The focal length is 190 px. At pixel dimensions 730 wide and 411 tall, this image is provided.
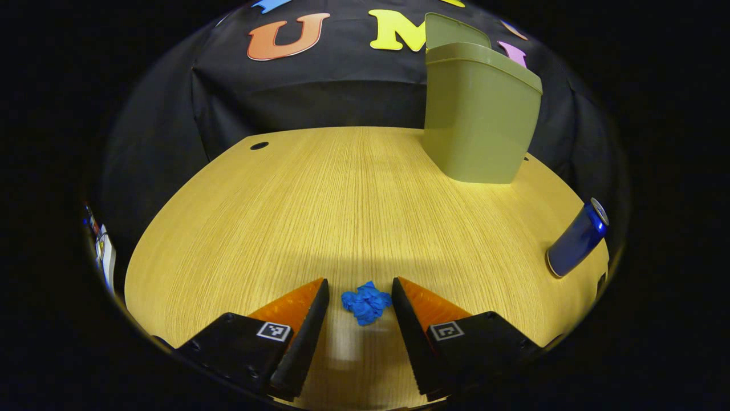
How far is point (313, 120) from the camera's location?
49.8cm

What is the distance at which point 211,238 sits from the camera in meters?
0.166

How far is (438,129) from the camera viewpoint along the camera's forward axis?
0.893 feet

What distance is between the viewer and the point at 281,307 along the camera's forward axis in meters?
0.093

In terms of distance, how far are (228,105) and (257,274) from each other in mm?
648

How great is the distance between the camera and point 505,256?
153 millimetres

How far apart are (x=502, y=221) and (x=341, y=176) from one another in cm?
24.8

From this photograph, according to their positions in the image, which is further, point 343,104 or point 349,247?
point 343,104

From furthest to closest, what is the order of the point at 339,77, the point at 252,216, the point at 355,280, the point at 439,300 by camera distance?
1. the point at 339,77
2. the point at 252,216
3. the point at 355,280
4. the point at 439,300

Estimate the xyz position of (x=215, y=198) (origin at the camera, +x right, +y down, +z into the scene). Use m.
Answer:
(-0.240, -0.023, 0.226)

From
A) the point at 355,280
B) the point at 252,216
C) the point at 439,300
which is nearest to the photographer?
the point at 439,300

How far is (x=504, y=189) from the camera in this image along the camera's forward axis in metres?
0.254

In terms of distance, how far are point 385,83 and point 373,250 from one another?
0.551m

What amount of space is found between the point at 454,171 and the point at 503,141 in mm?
106

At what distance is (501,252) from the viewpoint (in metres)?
0.159

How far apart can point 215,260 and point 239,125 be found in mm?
578

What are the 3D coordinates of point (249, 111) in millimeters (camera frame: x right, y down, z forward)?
(-375, -374, 432)

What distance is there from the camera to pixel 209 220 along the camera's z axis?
18.8 cm

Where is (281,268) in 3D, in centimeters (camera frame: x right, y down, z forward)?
(-7.5, 6.0, 15.0)

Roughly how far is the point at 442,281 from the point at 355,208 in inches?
5.26

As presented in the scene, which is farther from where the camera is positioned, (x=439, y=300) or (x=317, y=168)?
(x=317, y=168)

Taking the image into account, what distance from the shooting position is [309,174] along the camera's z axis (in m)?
0.277
